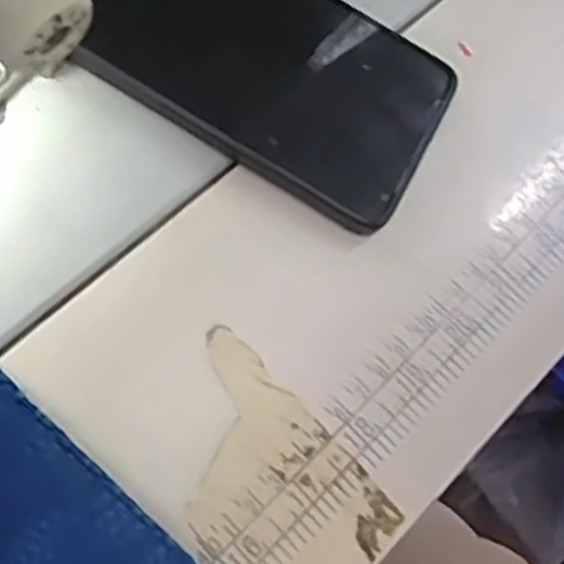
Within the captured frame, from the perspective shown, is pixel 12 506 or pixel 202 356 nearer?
pixel 12 506

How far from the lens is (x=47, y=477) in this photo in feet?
0.753

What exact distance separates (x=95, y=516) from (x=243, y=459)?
50mm

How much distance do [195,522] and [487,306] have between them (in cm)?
12.4

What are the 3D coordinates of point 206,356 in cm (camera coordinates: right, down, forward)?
(-2.5, 2.4, 26.4)

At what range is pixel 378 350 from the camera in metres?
0.281

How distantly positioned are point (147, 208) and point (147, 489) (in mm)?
93

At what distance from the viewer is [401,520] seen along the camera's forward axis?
0.869ft

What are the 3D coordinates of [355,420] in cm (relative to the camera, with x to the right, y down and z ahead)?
(2.2, 4.4, 27.1)

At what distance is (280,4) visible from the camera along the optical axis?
305 millimetres

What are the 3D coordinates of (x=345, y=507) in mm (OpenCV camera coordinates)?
(18, 68, 262)

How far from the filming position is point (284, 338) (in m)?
0.273

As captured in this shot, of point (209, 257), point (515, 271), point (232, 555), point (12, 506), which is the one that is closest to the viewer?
point (12, 506)

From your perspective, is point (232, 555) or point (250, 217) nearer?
point (232, 555)

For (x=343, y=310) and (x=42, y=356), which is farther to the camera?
(x=343, y=310)

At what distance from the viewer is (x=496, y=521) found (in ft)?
2.562

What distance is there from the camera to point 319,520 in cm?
25.9

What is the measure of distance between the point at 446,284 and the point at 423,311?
14 mm

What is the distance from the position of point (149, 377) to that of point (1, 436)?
4.9 cm

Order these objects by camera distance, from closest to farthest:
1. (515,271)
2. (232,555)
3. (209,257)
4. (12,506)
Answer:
(12,506), (232,555), (209,257), (515,271)

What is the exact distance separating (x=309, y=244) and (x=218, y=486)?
0.282 feet

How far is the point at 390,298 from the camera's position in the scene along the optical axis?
0.940 feet

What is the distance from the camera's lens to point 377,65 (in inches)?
11.81
